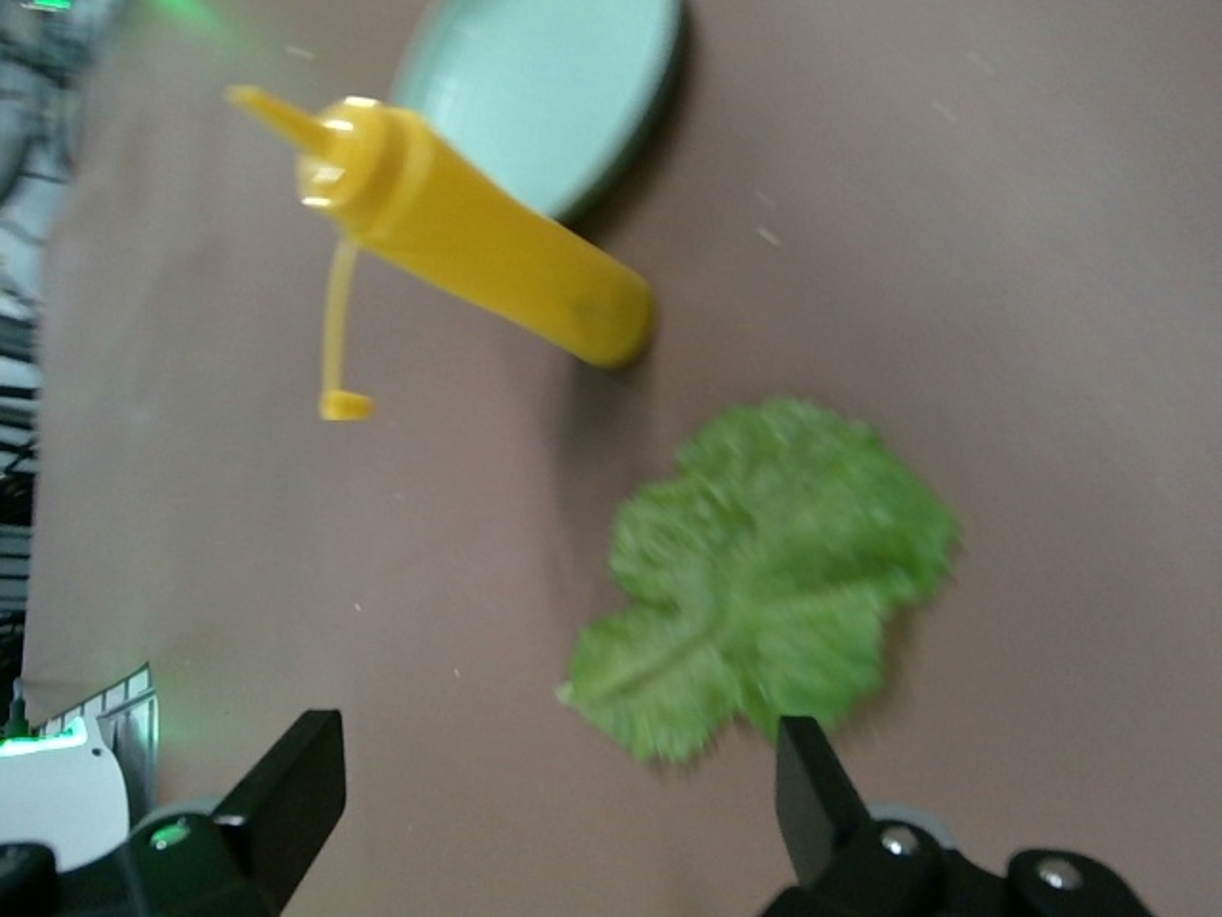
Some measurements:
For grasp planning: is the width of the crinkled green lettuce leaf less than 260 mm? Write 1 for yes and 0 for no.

1

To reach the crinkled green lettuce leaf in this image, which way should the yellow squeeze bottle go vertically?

Down.

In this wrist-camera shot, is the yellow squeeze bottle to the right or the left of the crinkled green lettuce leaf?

Left.

